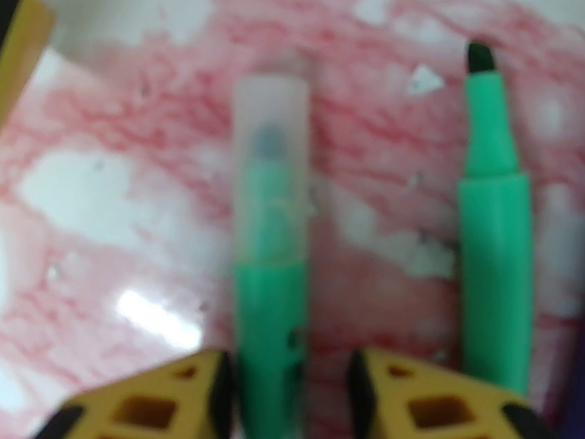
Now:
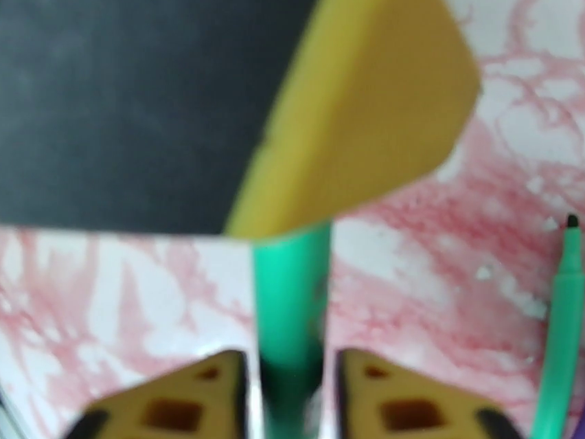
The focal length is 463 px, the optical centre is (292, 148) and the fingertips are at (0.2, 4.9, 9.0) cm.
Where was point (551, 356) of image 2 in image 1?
[479, 341]
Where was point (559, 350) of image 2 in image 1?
[493, 327]
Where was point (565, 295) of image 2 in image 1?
[489, 220]
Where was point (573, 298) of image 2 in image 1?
[509, 223]
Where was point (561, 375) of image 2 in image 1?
[507, 368]
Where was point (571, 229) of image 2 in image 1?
[480, 77]
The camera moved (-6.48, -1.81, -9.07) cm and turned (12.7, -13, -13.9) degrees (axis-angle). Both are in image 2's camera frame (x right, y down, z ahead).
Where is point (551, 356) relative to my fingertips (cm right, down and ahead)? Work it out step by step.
In image 1: (479, 341)
Lens distortion: too large to triangulate
Depth by eye ≈ 14.9 cm
Right of the camera ≈ 10.6 cm
Down from the camera ≈ 8.5 cm
Offset = (right, down, depth) - fingertips = (10.6, 8.5, 14.9) - (0.2, 4.9, 9.0) = (10.4, 3.6, 5.9) cm
Is that point where the fingertips would close? no
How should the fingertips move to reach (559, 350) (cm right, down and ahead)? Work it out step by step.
In image 1: (493, 327)
Lens distortion: too large to triangulate
Depth by eye ≈ 14.8 cm
Right of the camera ≈ 10.9 cm
Down from the camera ≈ 8.2 cm
Offset = (right, down, depth) - fingertips = (10.9, 8.2, 14.8) - (0.2, 4.9, 9.0) = (10.7, 3.3, 5.8) cm
Is that point where the fingertips would close? no
